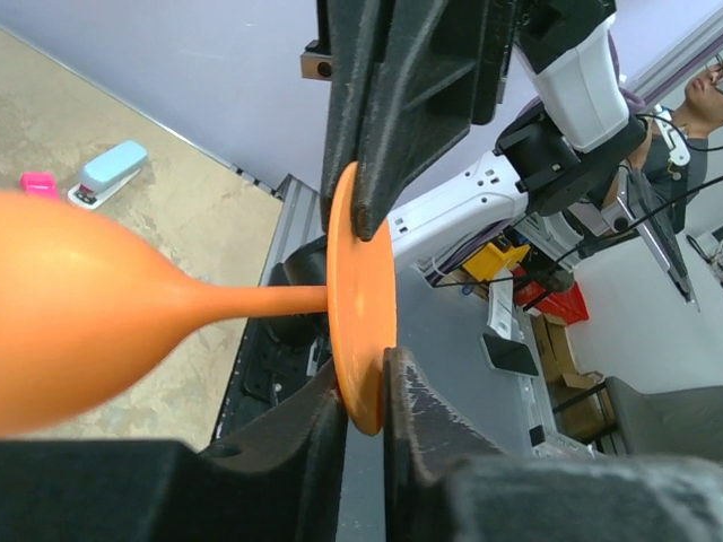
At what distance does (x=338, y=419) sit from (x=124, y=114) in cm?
67.1

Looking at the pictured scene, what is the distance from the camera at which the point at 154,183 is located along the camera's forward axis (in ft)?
2.033

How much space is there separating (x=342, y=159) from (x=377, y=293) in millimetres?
41

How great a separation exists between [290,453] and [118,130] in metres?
0.665

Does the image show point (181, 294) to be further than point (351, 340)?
Yes

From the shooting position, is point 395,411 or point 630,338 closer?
point 395,411

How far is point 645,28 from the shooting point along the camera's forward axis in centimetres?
60.2

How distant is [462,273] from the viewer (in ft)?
3.031

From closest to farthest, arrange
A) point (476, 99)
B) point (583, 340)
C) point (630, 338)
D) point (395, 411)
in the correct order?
point (395, 411), point (476, 99), point (630, 338), point (583, 340)

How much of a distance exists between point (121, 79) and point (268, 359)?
0.448 meters

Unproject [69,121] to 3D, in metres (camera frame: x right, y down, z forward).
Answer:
(-0.340, -0.175, 0.596)

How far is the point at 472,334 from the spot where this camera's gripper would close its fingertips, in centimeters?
73.7

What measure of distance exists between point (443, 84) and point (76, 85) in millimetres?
646

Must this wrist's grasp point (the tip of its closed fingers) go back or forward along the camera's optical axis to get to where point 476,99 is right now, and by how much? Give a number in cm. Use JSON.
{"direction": "forward", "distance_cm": 2.5}

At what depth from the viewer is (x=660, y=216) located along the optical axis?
0.655 metres

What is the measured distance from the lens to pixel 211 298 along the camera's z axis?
13.9 cm

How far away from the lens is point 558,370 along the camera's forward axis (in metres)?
2.603

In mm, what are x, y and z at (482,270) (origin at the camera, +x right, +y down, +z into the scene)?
(234, -1, 913)

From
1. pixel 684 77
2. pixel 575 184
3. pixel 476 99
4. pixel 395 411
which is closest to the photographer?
pixel 395 411

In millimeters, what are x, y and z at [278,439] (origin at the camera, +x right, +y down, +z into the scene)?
(-14, 28, 81)

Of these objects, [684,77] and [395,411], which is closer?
[395,411]

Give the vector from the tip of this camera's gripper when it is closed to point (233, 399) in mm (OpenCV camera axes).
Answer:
(-135, 105, 360)

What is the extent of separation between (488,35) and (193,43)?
0.597 meters

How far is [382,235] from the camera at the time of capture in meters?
0.154

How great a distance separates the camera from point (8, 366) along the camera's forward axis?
11.4 cm

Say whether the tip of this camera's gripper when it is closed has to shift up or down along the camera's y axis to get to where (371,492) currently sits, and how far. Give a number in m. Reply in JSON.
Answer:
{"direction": "down", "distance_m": 0.220}

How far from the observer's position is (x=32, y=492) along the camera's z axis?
34 mm
